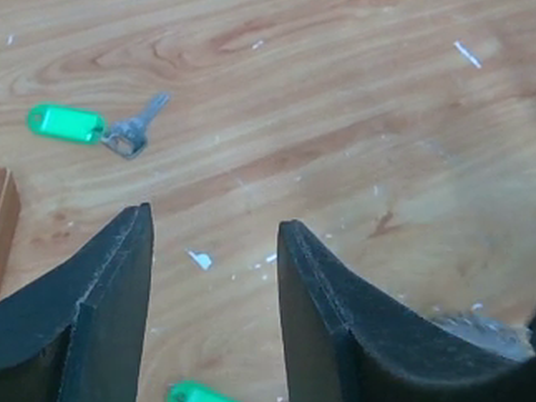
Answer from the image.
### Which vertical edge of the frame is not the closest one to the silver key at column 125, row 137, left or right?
right

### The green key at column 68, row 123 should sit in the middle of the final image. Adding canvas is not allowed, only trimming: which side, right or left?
right

